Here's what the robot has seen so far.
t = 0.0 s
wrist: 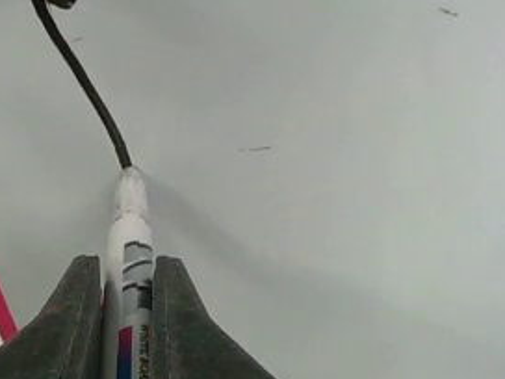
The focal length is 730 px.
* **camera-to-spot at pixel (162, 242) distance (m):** 0.196
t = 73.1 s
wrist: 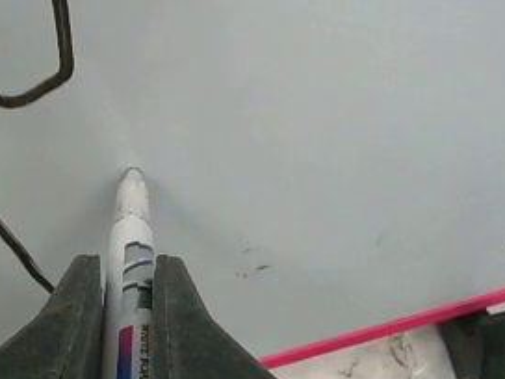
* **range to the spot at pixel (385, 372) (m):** 0.273
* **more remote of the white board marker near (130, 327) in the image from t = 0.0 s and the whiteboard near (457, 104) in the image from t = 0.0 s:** whiteboard
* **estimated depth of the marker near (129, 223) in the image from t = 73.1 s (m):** 0.161
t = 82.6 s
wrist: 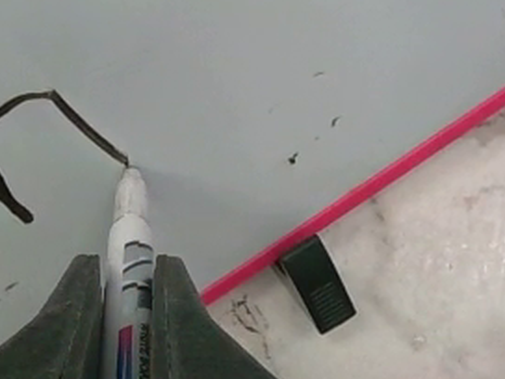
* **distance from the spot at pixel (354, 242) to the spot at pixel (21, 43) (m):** 0.129
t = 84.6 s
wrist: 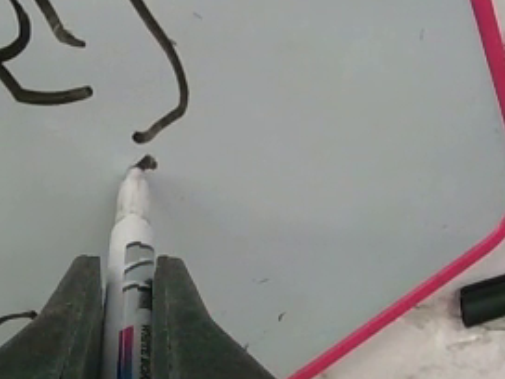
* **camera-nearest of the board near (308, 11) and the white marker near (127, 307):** white marker
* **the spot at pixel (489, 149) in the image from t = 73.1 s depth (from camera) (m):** 0.218
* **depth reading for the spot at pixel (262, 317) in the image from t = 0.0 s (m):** 0.211
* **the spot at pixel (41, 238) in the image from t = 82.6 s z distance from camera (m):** 0.187
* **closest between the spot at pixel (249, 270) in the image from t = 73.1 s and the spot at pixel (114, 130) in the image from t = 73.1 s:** spot at pixel (114, 130) in the image from t = 73.1 s
